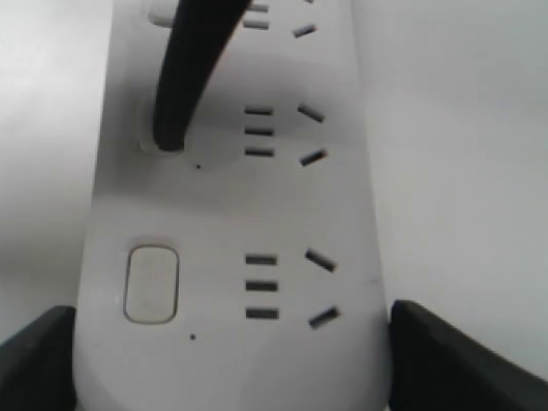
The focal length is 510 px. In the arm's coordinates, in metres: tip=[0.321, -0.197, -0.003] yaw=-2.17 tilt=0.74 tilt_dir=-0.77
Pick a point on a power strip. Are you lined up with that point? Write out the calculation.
Power strip: at (231, 328)
Going straight down, the gripper lands at: (235, 361)
Gap right in the picture: about -0.003 m
Gap up in the picture: about 0.005 m
Picture right, in the arm's axes = (cos(yaw), sin(yaw)) = (cos(-2.17), sin(-2.17)) = (-0.564, -0.826)
Picture up, in the arm's axes = (-sin(yaw), cos(yaw)) = (0.826, -0.564)
Move = gap right * picture right + gap up * picture up = -0.003 * (-0.564, -0.826) + 0.005 * (0.826, -0.564) = (0.006, 0.000) m
New position = tip + move = (0.321, -0.197) + (0.006, 0.000) = (0.327, -0.197) m
Length of the move = sqrt(0.006^2 + 0.000^2) = 0.006 m
Lined up (within 0.02 m)? 0.006 < 0.02, so yes
